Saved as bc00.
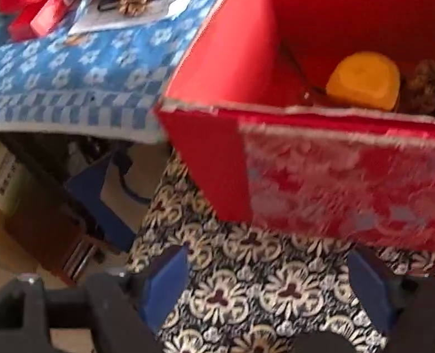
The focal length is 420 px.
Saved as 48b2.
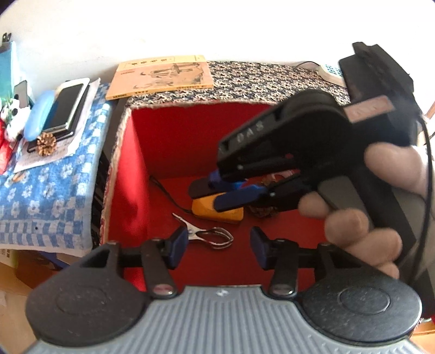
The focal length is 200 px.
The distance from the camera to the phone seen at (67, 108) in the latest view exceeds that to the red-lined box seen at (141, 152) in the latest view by 11.5 cm.
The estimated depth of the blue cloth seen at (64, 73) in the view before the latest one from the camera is 52.9 cm.
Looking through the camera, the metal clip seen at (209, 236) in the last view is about 23.9 cm away.
